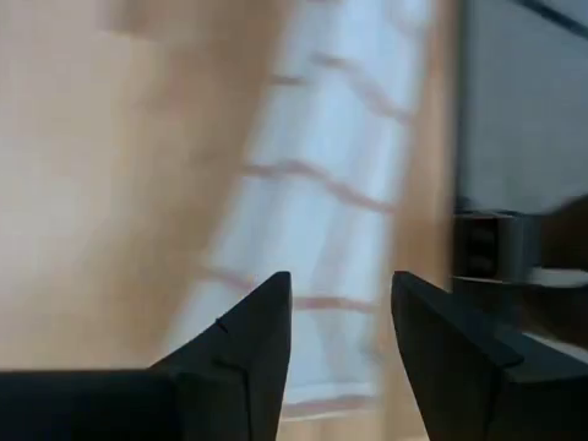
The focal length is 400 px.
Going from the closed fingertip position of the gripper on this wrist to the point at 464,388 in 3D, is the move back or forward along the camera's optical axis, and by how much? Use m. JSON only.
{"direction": "back", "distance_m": 0.042}

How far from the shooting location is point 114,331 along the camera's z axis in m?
0.194

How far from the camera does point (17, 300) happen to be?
0.175 metres

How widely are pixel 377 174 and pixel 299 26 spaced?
0.369ft

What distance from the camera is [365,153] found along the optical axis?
27.6cm

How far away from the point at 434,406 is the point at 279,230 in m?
0.169

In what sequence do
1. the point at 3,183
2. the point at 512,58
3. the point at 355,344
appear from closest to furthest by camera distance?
the point at 3,183
the point at 355,344
the point at 512,58

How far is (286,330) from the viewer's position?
89mm

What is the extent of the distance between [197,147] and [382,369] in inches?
7.24

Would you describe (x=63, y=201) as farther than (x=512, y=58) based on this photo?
No

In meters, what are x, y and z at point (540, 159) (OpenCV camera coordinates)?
(0.844, -0.208, 1.316)

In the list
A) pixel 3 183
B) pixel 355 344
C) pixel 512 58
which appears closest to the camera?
pixel 3 183

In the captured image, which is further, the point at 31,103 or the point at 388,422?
the point at 388,422

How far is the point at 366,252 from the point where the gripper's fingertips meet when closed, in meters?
0.162

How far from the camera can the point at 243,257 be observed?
0.748ft

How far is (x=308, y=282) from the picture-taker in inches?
9.62

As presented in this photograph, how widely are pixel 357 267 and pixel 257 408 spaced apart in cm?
20.3

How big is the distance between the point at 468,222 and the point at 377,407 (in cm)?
13.6

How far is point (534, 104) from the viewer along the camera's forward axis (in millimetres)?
1334

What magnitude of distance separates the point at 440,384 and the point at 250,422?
39mm

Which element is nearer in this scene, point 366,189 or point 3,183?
point 3,183

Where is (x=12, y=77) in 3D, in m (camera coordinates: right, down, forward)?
(-0.129, -0.066, 0.186)

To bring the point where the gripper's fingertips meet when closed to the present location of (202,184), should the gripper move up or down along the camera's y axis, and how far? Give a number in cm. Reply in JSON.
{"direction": "up", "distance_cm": 4.0}

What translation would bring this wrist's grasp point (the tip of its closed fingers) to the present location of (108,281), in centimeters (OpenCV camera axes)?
(-10.5, 0.9, 8.6)

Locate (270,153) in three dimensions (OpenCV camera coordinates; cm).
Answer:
(-1.4, -4.1, 24.3)

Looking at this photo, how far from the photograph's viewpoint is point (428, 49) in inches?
12.41

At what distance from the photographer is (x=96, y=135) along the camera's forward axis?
201mm
